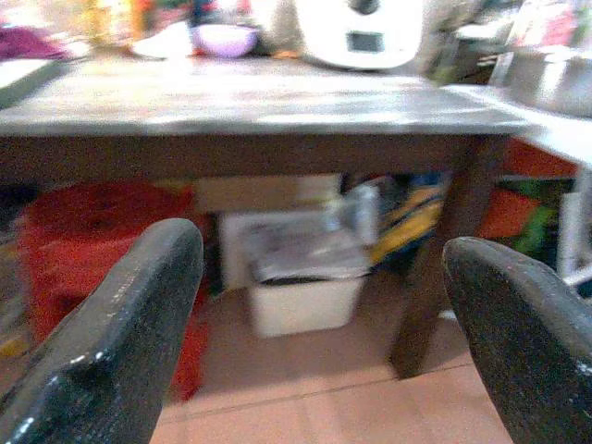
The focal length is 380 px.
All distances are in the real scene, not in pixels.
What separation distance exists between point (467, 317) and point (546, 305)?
2.6cm

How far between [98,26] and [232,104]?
1.773ft

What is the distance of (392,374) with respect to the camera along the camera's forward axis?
1.02 m

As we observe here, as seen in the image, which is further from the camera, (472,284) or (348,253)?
(348,253)

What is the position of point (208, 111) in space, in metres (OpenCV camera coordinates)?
(-0.126, -0.156, 0.531)

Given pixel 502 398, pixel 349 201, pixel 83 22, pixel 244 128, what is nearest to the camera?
pixel 502 398

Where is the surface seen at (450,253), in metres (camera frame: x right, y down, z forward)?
(0.040, 0.008, 0.098)

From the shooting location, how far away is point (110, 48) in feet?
2.86

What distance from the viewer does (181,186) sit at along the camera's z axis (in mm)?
931

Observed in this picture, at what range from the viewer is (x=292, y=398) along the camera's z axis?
3.110 feet

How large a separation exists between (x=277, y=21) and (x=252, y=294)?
2.404 ft

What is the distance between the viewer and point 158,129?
47.5cm

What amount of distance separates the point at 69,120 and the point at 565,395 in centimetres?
53.0

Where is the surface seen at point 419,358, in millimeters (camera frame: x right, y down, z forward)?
(316, 355, 981)

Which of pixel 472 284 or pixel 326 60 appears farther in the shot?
pixel 326 60

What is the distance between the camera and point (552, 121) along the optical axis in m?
0.67

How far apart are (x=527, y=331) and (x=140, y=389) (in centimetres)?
7.0

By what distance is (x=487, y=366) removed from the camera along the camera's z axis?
0.268 feet

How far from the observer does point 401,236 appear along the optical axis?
43.56 inches

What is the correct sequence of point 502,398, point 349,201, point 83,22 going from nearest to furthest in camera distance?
point 502,398 → point 83,22 → point 349,201

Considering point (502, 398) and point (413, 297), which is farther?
point (413, 297)

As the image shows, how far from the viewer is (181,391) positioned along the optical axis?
903 mm

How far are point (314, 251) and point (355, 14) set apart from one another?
0.59 metres
